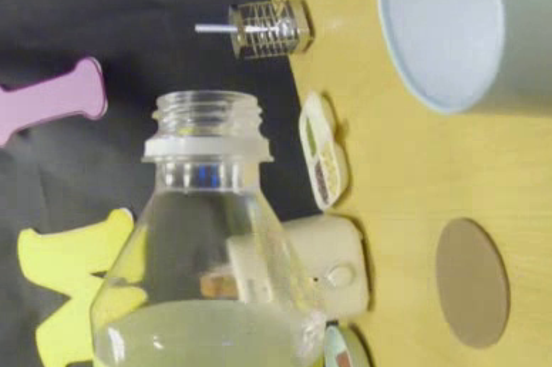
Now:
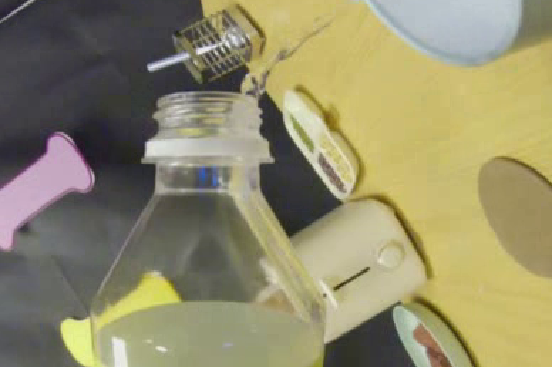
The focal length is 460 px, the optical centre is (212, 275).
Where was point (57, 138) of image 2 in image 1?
[88, 62]
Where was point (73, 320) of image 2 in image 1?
[34, 232]
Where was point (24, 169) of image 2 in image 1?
[46, 80]
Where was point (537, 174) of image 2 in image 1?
[493, 245]
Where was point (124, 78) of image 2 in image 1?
[172, 30]
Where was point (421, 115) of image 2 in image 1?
[418, 155]
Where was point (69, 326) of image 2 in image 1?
[27, 236]
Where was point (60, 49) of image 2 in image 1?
out of view
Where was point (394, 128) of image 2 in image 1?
[391, 158]
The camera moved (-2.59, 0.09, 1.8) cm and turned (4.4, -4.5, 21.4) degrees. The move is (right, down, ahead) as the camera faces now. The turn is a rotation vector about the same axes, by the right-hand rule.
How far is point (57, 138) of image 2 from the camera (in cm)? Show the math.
Match in image 1: (88, 62)
Lens distortion: too large to triangulate
Depth ≈ 86.1 cm
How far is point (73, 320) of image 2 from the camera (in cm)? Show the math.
Match in image 1: (34, 232)
Lens distortion: too large to triangulate
Depth ≈ 90.7 cm
